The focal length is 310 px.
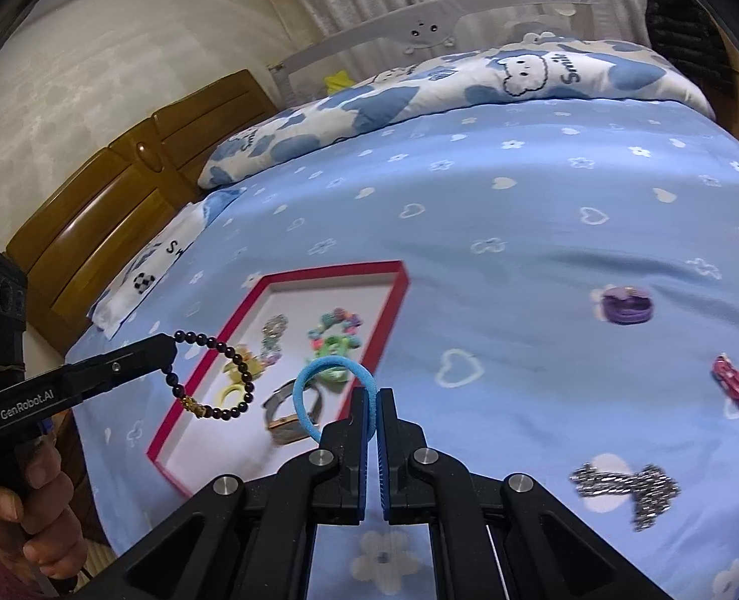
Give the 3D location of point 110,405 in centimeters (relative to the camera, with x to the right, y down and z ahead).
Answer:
(-48.2, 18.7, 39.7)

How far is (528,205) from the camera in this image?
0.335m

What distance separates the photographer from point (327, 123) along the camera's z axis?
0.940 m

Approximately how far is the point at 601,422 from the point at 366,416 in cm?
16.3

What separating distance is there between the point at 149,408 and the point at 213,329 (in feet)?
0.525

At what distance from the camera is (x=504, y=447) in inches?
6.59

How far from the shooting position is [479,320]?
0.252 meters

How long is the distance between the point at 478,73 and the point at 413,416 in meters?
0.947

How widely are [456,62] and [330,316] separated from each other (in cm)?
105.5

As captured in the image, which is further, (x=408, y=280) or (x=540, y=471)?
(x=408, y=280)

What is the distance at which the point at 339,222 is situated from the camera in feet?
1.615

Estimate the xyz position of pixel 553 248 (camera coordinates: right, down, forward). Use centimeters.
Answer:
(18.5, -5.4, 26.9)

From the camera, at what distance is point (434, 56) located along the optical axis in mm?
1122

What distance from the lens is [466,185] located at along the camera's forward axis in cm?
42.1

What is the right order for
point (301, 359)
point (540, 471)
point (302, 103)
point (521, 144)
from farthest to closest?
1. point (302, 103)
2. point (521, 144)
3. point (301, 359)
4. point (540, 471)

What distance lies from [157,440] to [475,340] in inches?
13.43

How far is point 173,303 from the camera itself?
589mm

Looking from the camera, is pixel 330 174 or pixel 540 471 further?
pixel 330 174

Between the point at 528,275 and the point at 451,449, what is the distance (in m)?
0.174

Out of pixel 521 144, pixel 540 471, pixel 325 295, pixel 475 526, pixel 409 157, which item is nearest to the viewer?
pixel 475 526

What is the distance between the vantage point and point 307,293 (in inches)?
15.12

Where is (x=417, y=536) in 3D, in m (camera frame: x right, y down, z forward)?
(0.029, 0.139, 0.142)

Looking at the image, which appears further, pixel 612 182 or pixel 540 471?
pixel 612 182
